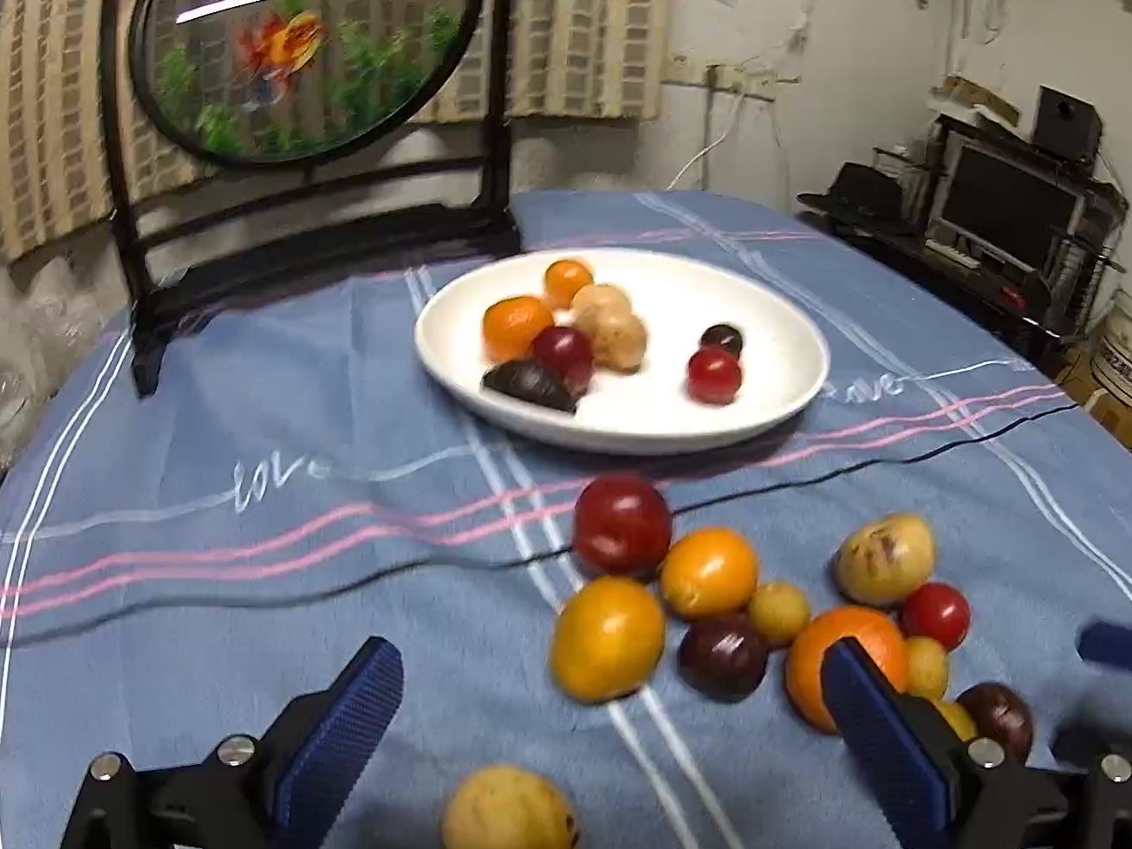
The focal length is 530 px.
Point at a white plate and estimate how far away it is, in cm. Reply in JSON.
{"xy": [780, 329], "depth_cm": 35.0}
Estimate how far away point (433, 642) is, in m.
0.184
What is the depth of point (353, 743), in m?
0.084
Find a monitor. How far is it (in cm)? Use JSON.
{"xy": [992, 200], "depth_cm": 105.6}
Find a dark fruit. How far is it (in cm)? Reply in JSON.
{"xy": [621, 532], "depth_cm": 19.6}
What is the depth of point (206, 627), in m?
0.166
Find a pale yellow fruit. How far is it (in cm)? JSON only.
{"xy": [510, 829], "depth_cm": 11.4}
